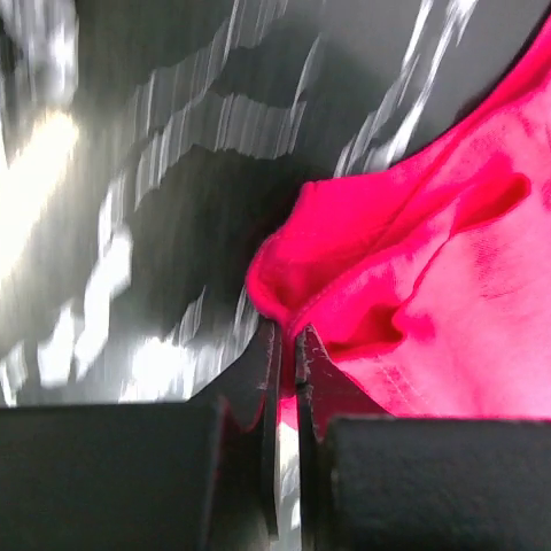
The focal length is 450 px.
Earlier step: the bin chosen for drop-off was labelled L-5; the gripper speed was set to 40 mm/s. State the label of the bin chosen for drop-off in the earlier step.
L-5
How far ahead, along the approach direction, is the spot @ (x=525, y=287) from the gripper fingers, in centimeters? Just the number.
3.3
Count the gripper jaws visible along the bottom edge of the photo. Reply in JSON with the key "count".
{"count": 2}
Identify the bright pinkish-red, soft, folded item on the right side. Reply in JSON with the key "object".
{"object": "cloth"}
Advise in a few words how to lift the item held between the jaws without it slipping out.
Keep the jaws closed and lift slowly.
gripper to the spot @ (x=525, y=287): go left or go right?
right
